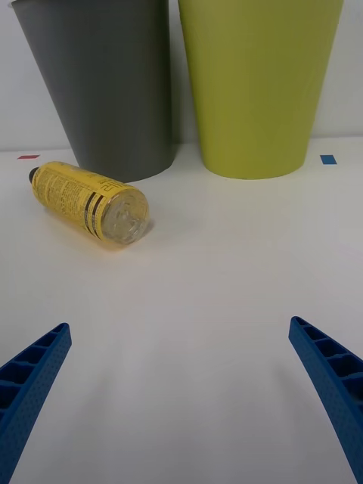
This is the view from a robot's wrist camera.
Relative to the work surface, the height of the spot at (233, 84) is 0.12 m.
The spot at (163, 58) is 0.15 m above the work surface.
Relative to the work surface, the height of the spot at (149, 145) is 0.05 m.
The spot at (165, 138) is 0.05 m above the work surface.
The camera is 0.18 m above the work surface.
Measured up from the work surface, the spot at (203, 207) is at 0.00 m.
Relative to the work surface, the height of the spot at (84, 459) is 0.00 m.
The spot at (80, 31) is 0.19 m above the work surface.
